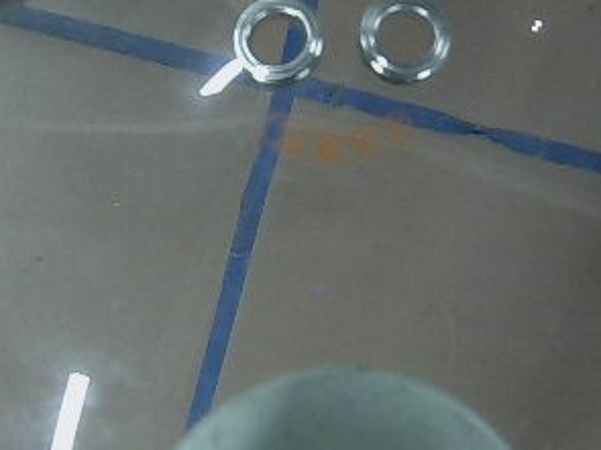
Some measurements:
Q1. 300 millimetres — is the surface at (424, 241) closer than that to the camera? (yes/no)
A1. No

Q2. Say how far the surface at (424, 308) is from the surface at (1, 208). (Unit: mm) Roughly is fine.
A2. 205

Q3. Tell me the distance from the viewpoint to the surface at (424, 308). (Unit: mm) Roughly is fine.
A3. 463

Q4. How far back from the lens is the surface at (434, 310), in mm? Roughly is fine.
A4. 463

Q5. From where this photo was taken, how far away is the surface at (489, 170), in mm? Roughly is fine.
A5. 445

